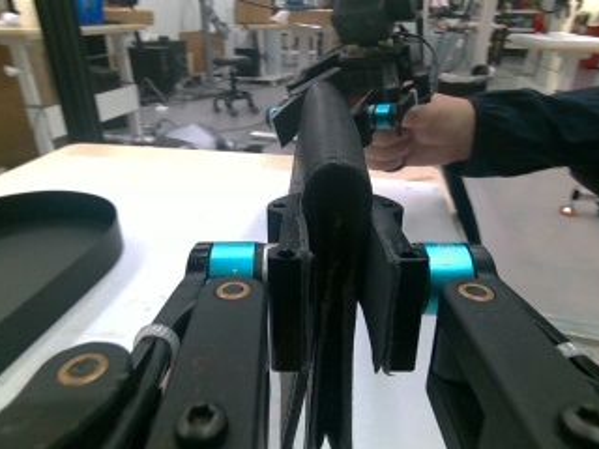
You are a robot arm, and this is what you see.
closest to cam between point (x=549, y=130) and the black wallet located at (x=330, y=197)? black wallet located at (x=330, y=197)
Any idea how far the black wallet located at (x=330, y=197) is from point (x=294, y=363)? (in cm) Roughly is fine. 4
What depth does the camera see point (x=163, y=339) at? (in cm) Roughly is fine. 7
